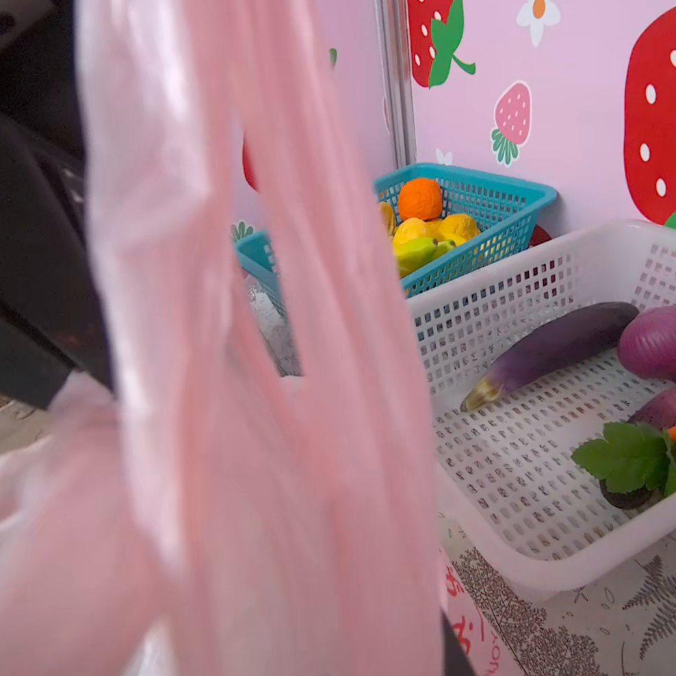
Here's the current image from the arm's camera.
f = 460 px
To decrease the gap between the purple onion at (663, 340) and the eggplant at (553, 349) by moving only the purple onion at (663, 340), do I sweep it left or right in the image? left
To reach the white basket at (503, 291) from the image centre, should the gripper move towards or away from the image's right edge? towards
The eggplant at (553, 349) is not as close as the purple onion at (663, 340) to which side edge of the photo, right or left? right
